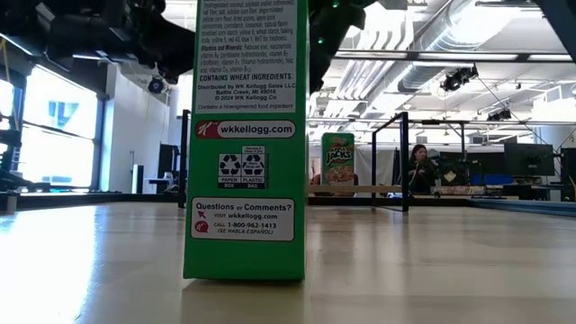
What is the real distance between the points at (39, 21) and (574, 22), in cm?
70.3
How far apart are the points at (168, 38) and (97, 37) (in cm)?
9.6
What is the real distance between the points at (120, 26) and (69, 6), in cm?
16.3
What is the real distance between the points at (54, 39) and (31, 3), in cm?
4.4
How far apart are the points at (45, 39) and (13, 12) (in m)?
0.043
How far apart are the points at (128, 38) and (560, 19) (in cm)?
56.3
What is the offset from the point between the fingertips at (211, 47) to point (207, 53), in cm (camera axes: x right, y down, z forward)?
-1.2, 0.2, 2.0
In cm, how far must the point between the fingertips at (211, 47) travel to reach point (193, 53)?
3.9
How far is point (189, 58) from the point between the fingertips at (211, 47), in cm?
4.6
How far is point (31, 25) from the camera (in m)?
0.379
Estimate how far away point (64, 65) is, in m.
0.409
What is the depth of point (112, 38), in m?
0.385
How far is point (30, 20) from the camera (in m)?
0.379
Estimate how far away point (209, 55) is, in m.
0.433
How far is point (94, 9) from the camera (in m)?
0.409
